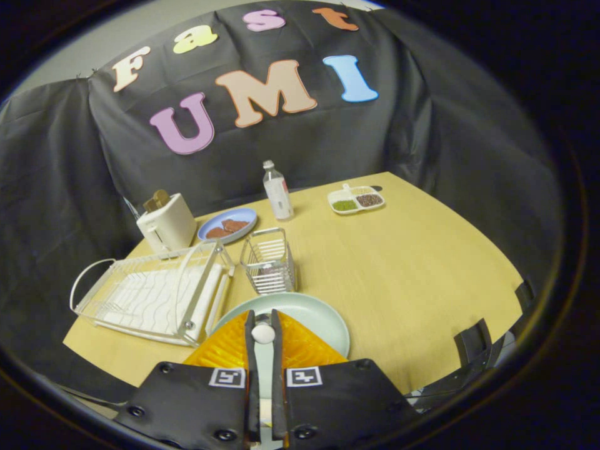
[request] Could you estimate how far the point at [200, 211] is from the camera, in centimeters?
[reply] 89.6
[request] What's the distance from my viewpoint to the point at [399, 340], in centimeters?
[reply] 21.7
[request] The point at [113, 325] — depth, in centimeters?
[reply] 25.7
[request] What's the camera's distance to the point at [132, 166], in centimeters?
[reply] 72.1
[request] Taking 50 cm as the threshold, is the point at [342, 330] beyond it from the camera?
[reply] no
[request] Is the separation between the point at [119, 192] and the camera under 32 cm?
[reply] no
